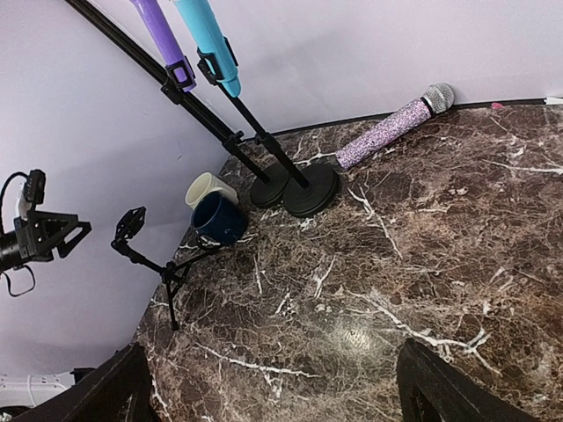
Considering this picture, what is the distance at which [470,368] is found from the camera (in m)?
0.24

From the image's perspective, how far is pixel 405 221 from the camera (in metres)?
0.39

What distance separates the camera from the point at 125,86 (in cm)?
69.9

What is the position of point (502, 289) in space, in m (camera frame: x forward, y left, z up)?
(0.259, -0.253, -0.086)

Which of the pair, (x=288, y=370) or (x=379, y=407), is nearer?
(x=379, y=407)

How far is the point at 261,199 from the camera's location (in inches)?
24.37

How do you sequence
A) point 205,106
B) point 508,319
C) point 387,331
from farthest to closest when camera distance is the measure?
point 205,106, point 387,331, point 508,319

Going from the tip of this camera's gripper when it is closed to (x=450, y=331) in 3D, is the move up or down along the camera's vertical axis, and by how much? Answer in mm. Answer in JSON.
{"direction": "down", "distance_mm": 81}

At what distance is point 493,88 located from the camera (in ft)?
1.24

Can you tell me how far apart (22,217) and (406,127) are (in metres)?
0.63

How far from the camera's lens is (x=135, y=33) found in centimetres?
65.1

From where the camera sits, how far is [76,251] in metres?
0.63

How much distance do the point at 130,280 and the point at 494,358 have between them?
789 mm

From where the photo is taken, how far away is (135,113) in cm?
72.8

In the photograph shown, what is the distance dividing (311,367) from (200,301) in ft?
1.00

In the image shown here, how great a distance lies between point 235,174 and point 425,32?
1.852 feet

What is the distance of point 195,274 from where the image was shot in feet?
2.14

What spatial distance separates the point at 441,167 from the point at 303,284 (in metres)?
0.27

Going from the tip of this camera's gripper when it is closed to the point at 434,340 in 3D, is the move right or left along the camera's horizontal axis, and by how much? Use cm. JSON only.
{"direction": "right", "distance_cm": 17.9}

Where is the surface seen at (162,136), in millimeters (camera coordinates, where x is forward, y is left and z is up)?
(784, 309, 209)

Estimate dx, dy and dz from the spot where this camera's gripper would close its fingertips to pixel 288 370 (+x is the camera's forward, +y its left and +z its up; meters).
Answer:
(0.285, -0.021, -0.168)

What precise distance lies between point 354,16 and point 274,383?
571 mm

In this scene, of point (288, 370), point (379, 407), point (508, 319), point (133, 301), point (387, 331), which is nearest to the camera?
point (508, 319)

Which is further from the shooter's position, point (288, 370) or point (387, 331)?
point (288, 370)

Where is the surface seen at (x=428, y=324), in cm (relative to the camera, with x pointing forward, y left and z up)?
(29.8, -17.8, -12.9)

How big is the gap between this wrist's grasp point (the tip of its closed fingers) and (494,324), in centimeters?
28.9

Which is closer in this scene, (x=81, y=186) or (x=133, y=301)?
(x=81, y=186)
